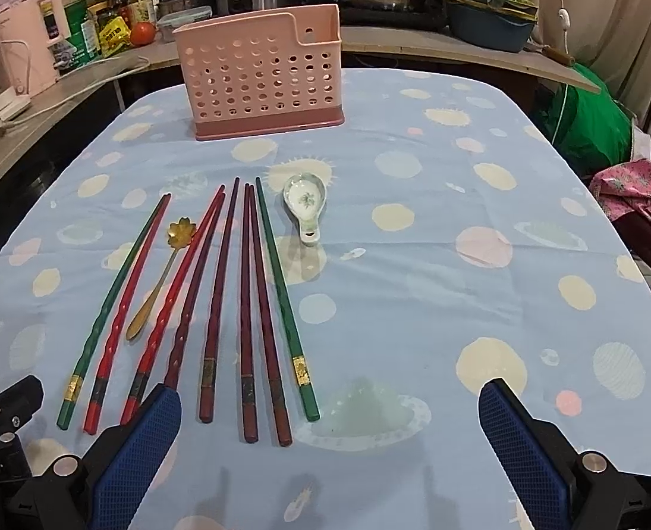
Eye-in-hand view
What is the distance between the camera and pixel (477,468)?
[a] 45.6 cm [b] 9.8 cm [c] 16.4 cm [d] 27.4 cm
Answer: c
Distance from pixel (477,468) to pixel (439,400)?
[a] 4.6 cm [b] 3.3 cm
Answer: a
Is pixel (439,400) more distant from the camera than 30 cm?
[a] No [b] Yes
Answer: a
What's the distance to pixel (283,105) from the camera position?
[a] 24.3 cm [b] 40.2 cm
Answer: b
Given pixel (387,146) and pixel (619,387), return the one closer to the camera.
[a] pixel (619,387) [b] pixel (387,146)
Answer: a
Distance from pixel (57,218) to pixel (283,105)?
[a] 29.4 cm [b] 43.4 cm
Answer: a
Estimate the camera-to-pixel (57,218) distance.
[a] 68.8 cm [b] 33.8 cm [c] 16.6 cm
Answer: b
